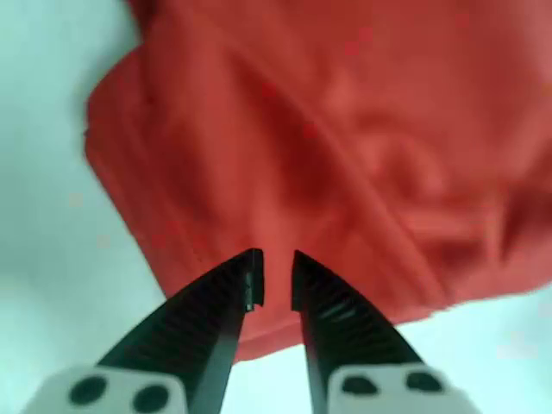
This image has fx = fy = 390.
**Please tell me the depth of the surface at (246, 260) as seen from the camera.**
124 millimetres.

**is the camera less than 300 millimetres away from the surface at (302, 383)
Yes or no?**
Yes.

**Report the depth value at the surface at (229, 202).**
148 millimetres.

